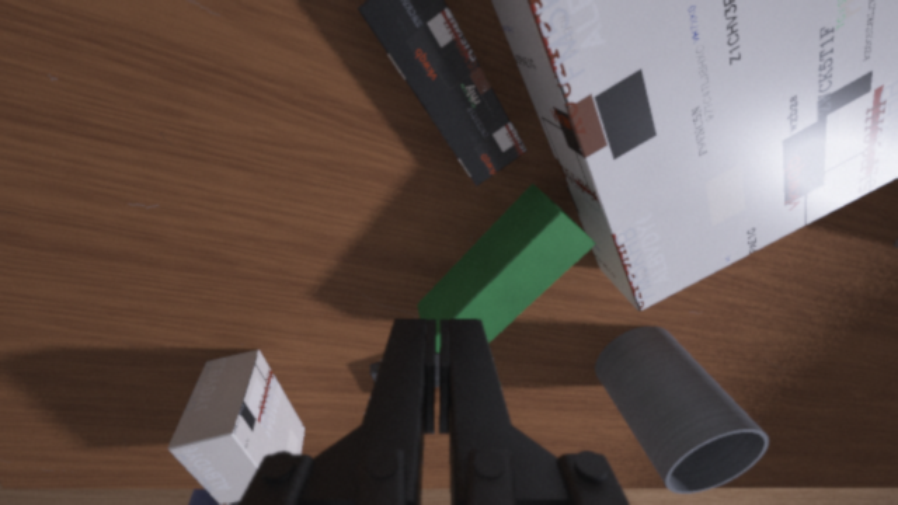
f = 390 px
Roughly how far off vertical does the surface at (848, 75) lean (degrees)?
90
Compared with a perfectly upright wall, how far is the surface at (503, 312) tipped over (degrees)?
90
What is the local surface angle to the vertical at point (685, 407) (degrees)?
0
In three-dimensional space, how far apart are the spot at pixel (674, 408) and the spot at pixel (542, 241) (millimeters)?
152
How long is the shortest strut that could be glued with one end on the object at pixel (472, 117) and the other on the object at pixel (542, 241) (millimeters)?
26
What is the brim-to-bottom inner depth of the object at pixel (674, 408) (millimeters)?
87
